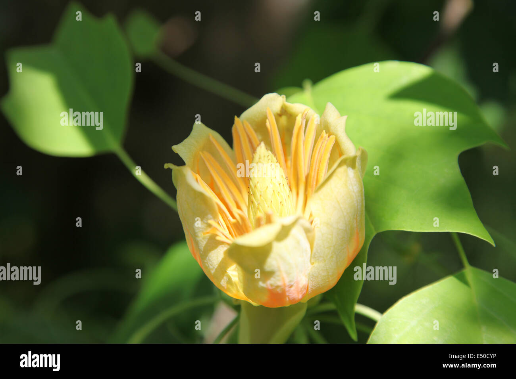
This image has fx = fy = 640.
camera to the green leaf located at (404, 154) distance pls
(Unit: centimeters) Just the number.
18.1
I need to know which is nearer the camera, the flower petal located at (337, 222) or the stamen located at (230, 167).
flower petal
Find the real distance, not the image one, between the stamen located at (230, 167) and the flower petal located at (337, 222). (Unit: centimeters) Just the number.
4.3
